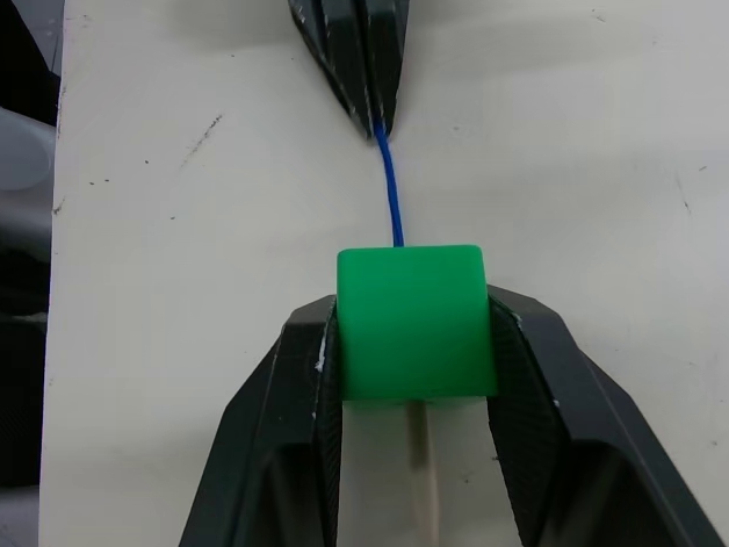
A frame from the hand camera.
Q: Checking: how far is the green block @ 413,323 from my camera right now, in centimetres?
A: Along the camera's viewing axis, the green block @ 413,323 is 8.1 centimetres out.
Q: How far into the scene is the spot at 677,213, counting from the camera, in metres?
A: The distance from the camera to the spot at 677,213 is 0.121 metres.
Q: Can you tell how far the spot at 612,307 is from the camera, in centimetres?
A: The spot at 612,307 is at a depth of 11.1 centimetres.
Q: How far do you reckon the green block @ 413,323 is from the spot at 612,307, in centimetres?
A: In the real scene, the green block @ 413,323 and the spot at 612,307 are separated by 6.0 centimetres, point to point.
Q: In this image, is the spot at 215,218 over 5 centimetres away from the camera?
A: Yep
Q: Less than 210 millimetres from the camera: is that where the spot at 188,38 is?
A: Yep
